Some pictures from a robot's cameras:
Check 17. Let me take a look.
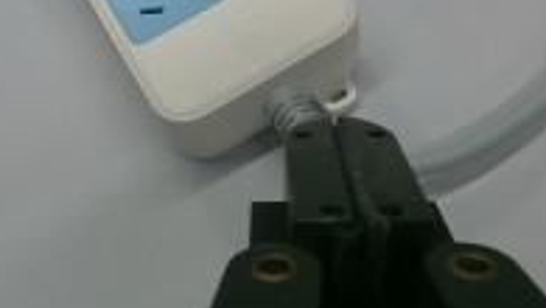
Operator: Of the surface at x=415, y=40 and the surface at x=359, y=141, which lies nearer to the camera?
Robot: The surface at x=359, y=141.
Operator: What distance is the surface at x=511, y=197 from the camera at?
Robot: 18.4 cm.
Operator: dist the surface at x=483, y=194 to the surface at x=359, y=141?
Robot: 8.5 cm.
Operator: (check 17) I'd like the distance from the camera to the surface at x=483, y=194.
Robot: 18.6 cm.
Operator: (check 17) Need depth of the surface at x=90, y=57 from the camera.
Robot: 22.7 cm.
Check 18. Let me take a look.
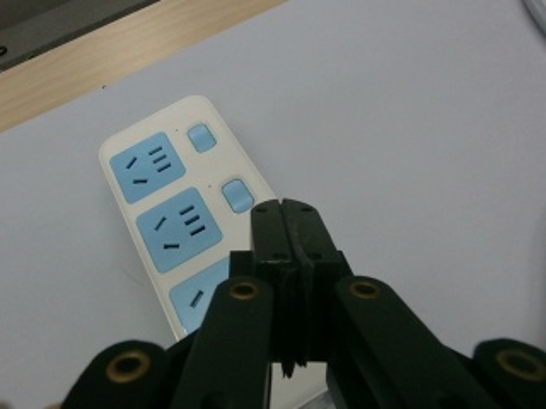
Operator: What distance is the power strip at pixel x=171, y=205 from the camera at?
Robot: 18.1 cm.
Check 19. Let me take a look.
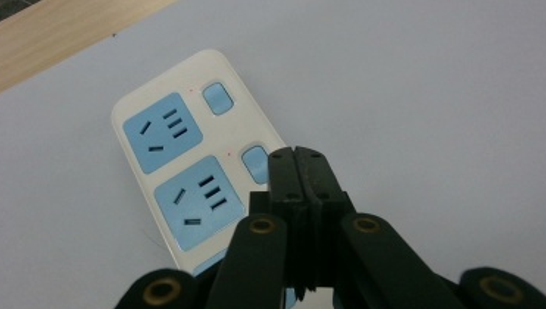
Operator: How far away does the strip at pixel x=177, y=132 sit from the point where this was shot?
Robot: 15.9 cm.
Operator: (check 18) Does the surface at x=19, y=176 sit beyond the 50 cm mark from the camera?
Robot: No.
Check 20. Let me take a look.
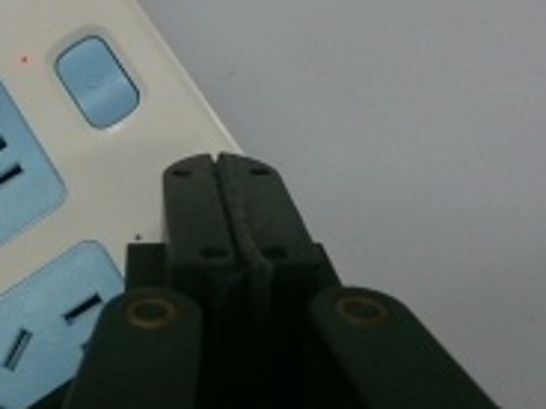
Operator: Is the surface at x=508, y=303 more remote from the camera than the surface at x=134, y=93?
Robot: Yes.
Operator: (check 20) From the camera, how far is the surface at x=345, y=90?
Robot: 15.3 cm.
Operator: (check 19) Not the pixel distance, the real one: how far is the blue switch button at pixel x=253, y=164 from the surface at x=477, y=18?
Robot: 16.5 cm.
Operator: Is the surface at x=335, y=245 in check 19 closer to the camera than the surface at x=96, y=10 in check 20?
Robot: Yes.
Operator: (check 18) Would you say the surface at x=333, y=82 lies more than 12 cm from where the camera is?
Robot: Yes.
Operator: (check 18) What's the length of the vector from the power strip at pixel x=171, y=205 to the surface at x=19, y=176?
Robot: 13.1 cm.
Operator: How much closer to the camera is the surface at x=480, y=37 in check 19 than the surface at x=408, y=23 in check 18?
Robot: 7.4 cm.
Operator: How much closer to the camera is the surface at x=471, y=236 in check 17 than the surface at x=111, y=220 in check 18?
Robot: 3.3 cm.
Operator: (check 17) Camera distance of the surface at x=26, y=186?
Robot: 20.8 cm.
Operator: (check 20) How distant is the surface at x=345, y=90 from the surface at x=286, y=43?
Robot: 1.8 cm.
